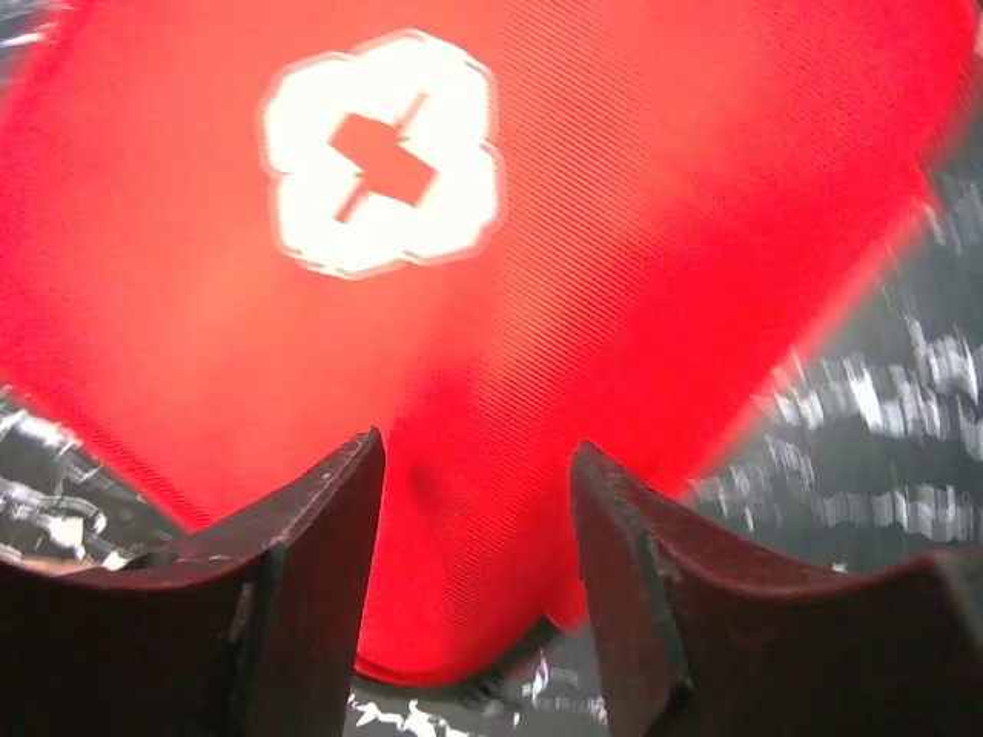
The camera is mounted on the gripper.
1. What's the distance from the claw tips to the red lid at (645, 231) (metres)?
0.072 m
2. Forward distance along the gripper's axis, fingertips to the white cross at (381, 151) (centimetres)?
7.0 cm
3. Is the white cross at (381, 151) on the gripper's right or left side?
Left
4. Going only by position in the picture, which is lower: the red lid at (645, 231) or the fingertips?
The fingertips
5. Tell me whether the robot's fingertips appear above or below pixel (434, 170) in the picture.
Below
